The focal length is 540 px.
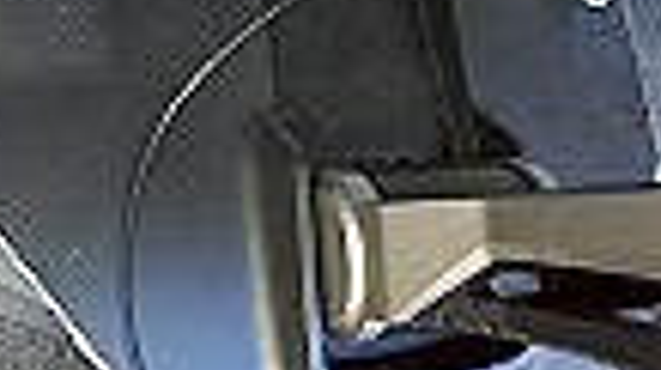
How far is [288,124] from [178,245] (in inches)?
5.85

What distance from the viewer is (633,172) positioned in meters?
0.60

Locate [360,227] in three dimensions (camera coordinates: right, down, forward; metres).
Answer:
(0.019, 0.028, 0.356)

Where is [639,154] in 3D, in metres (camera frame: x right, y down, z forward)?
(0.319, -0.031, 0.613)

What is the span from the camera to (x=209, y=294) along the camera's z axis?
1.281 feet

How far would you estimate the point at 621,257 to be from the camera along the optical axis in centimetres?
22.5

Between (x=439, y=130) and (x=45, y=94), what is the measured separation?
0.35m

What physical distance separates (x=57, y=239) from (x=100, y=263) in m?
0.03

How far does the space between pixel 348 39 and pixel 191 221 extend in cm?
24.4

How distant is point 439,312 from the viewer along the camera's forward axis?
1.049ft

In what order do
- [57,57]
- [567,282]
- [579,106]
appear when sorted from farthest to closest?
[579,106]
[57,57]
[567,282]

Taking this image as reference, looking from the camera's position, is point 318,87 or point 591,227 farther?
point 318,87

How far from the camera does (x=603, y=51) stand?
2.029 feet

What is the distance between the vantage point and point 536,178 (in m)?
0.43

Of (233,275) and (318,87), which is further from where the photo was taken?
(318,87)

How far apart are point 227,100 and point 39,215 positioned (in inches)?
6.52

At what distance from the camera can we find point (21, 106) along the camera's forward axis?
361 millimetres

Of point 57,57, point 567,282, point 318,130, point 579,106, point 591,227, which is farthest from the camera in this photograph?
point 579,106

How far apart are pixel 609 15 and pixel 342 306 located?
0.47 meters

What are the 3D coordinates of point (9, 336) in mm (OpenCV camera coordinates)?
(-369, 175, 578)

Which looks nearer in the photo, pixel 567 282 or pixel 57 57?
pixel 567 282

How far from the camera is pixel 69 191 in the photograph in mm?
364

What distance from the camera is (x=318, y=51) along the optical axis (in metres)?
0.51
